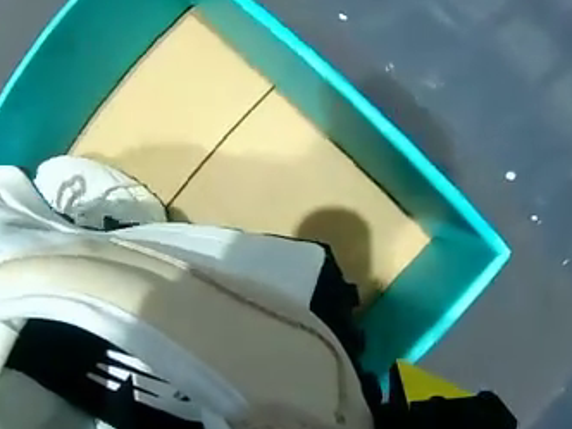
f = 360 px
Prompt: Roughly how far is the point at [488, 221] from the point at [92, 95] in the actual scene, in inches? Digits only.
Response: 17.0

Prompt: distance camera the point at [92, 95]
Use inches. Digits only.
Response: 13.1

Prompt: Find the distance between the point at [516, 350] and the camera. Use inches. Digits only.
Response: 13.0

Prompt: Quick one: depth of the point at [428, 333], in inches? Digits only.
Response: 8.0

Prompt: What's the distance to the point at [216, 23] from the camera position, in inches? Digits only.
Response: 12.4

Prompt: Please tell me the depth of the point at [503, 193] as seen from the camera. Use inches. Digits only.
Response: 12.9

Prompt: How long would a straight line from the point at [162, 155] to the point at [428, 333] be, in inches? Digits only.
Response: 11.4

